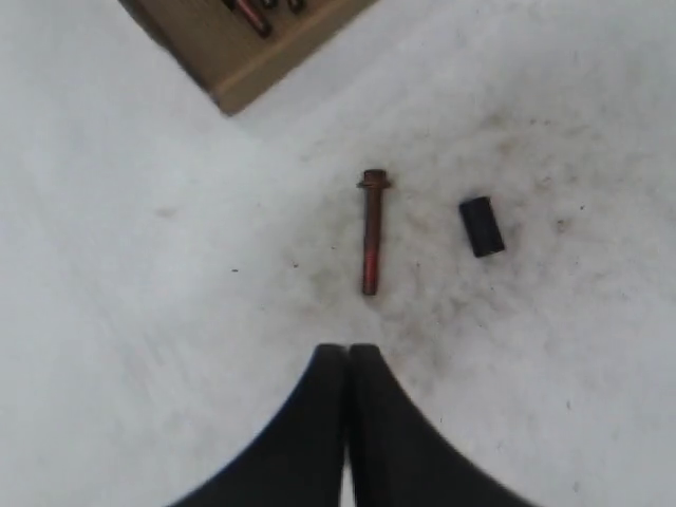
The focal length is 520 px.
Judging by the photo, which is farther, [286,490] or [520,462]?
[520,462]

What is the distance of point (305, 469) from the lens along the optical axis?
0.07 metres

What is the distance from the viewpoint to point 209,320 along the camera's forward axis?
30.7cm

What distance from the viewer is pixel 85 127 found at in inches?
12.72

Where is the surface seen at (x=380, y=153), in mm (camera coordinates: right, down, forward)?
(26, -48, 327)

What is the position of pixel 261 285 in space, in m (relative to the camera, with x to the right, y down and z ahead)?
(-0.046, 0.033, 0.312)

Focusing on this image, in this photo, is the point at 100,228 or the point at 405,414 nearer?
the point at 405,414

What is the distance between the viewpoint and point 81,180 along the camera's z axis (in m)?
0.32

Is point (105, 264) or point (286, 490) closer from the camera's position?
point (286, 490)

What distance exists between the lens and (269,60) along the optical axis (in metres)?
0.30

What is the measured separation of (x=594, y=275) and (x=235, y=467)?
0.30 metres

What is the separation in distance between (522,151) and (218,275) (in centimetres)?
20.3

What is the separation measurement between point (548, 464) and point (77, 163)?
0.33 m

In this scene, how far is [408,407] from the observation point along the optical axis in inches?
3.33

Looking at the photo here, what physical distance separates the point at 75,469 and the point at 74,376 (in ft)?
0.17

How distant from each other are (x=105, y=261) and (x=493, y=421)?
246mm

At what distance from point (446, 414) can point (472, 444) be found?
2.2 cm

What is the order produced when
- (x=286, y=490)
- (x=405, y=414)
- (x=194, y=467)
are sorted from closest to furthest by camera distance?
(x=286, y=490) → (x=405, y=414) → (x=194, y=467)

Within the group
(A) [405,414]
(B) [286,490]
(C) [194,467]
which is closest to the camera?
(B) [286,490]

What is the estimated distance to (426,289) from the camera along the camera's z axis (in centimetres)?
31.4

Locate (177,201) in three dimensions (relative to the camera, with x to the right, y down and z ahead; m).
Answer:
(-0.098, -0.018, 0.318)

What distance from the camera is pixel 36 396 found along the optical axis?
29.7 cm

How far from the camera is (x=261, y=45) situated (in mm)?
330
